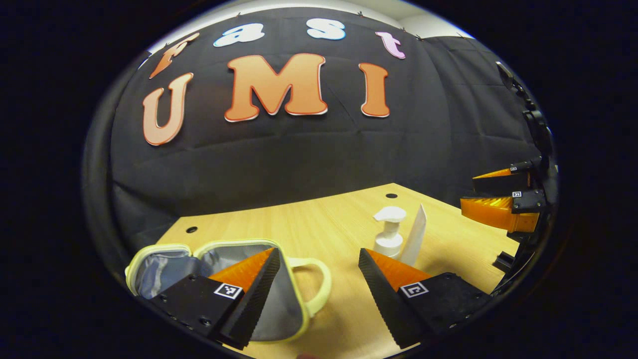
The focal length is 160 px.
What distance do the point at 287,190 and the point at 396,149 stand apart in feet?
1.853

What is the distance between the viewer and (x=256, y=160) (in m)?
0.544

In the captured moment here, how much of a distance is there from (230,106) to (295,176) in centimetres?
39.6

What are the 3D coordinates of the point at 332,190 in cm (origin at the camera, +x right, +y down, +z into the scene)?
(6.3, 4.3, 69.9)

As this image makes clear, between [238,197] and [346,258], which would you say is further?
[238,197]

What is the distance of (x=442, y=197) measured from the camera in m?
0.695

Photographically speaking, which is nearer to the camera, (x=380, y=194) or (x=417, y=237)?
(x=417, y=237)

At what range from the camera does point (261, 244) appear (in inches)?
12.16

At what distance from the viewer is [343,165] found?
0.661 metres

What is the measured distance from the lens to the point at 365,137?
2.088 ft

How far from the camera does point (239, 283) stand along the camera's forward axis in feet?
0.237

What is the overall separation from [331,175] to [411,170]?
1.598ft

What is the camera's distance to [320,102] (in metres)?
0.519

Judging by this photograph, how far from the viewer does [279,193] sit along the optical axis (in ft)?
2.060

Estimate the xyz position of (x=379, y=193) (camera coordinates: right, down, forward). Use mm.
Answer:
(267, 60, 654)

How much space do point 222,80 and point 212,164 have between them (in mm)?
361

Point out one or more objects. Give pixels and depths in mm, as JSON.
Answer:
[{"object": "pump bottle", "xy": [390, 231], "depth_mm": 211}]

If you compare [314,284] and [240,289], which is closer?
[240,289]
